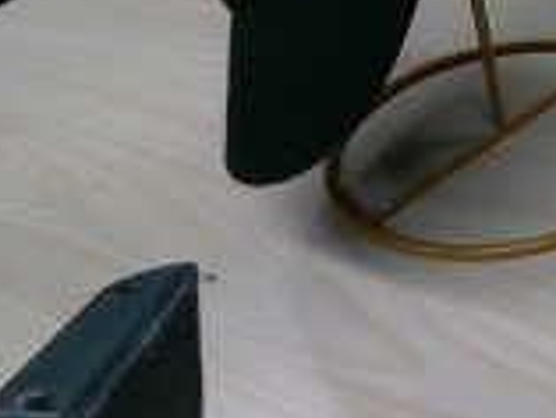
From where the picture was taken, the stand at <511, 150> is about 31.9 centimetres away.
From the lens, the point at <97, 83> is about 52.0 centimetres away.
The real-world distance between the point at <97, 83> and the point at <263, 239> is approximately 24.0 centimetres.
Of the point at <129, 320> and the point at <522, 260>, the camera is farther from the point at <522, 260>.
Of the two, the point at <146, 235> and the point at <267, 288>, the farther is the point at <146, 235>.
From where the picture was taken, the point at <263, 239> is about 32.7 centimetres away.
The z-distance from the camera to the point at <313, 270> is 30.0 centimetres.
